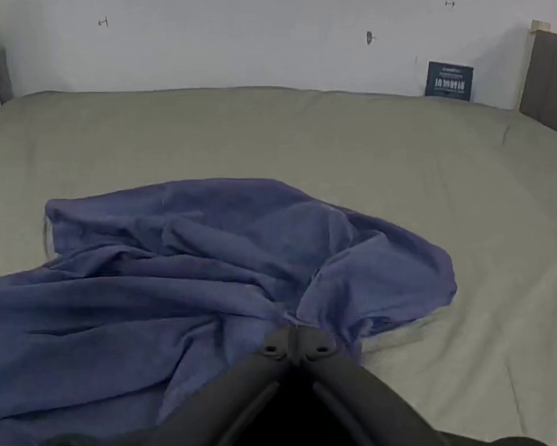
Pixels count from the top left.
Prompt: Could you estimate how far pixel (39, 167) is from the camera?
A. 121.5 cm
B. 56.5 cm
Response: B.

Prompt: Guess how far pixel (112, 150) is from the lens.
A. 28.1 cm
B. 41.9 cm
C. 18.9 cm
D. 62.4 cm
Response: D.

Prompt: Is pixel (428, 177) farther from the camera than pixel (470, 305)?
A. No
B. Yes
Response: B.

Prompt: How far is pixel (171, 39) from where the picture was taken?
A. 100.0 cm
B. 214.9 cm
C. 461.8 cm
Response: A.

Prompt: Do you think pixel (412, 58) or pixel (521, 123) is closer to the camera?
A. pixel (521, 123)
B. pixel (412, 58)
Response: A.

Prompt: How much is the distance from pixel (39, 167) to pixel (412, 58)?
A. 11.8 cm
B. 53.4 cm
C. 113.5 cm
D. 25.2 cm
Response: C.

